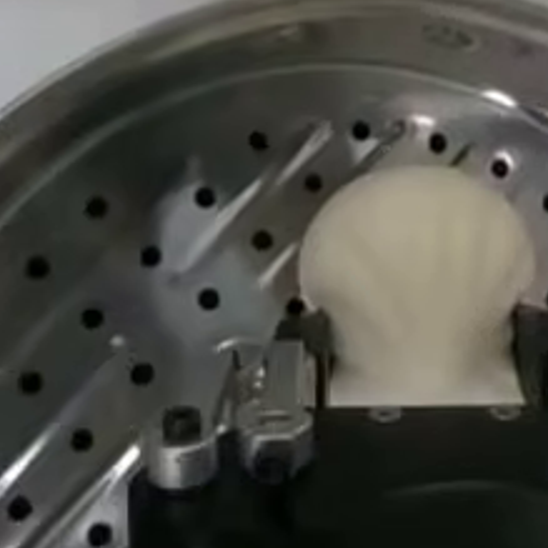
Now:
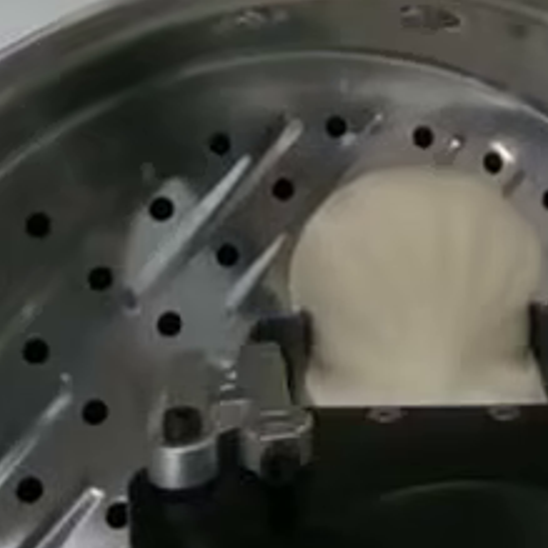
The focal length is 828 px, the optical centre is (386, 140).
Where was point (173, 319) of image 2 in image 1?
[212, 295]
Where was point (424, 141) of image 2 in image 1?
[438, 146]
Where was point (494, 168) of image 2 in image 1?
[500, 173]
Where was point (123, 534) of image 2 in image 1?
hidden
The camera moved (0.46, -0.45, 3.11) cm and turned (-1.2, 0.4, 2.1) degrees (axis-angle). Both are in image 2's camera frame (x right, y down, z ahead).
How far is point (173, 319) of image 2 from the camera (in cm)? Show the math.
Same point in image 1: (212, 295)
Lens distortion: small
With the camera's turn undone = (212, 295) rotated by (1.2, -0.4, -2.1) degrees = (212, 284)
Disparity in x = 212 - 173 = 39 px
Pixels from centre = 212 - 386 = -174 px
Depth = (focal length · move right - pixels from centre · move ahead) / disparity = (828 · 0.46 - (-174) · 3.11) / 39 = (380.88 - (-541.14)) / 39 = 922.02 / 39 = 23.6 cm
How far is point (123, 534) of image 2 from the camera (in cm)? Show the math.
Same point in image 1: hidden, so can't triangulate
Depth ≈ 22.3 cm
